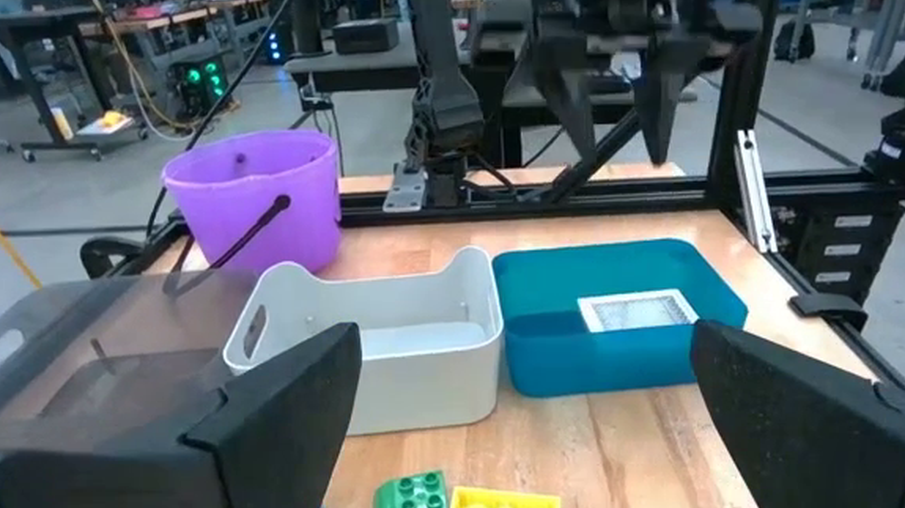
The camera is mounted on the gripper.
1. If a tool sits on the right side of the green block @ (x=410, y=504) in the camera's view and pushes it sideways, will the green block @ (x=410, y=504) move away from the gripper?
yes
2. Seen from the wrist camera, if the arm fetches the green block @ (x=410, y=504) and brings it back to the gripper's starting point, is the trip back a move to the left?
no
